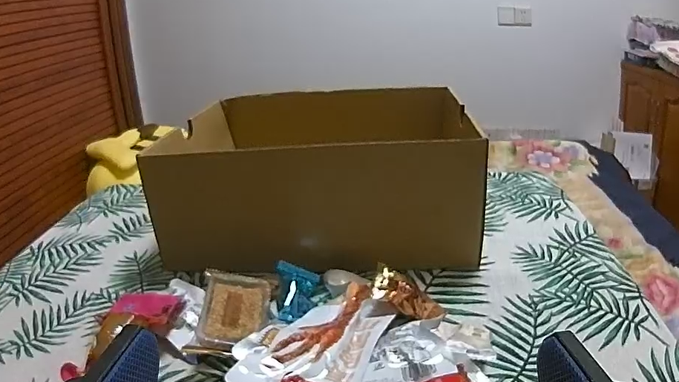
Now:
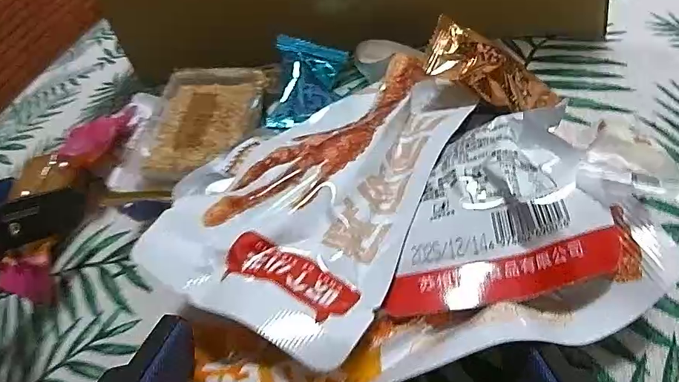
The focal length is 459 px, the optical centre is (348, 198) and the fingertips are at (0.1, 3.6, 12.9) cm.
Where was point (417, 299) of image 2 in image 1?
out of view
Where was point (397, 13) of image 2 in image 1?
[347, 250]
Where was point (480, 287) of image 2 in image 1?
out of view
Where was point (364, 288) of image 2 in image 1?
out of view
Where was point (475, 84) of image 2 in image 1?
[396, 303]
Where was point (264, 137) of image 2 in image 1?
[279, 325]
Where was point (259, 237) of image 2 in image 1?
[295, 375]
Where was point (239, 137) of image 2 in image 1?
[261, 323]
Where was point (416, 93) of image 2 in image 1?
[363, 307]
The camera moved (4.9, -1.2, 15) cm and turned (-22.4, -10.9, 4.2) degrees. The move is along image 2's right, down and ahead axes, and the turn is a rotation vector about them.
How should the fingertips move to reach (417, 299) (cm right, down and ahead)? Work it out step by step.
Match in image 1: out of view, so can't triangulate
Depth ≈ 11.2 cm
Right of the camera = (x − centre x) × depth ÷ focal length = (417 − 348) × 11.2 ÷ 459 = 1.7 cm
Down from the camera = (y − centre y) × depth ÷ focal length = (299 − 198) × 11.2 ÷ 459 = 2.5 cm
Offset = (right, down, depth) − fingertips = (1.7, 2.5, 11.2) − (0.1, 3.6, 12.9) = (1.6, -1.1, -1.7) cm
If I closed now, would that point be between the fingertips? maybe
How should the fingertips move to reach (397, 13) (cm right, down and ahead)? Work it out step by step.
Match in image 1: (347, 250)
Lens distortion: too large to triangulate
Depth ≈ 23.1 cm
Right of the camera ≈ 2.6 cm
Down from the camera ≈ -9.9 cm
Offset = (right, down, depth) − fingertips = (2.6, -9.9, 23.1) − (0.1, 3.6, 12.9) = (2.5, -13.5, 10.2) cm
If I closed now, would that point be between the fingertips? no
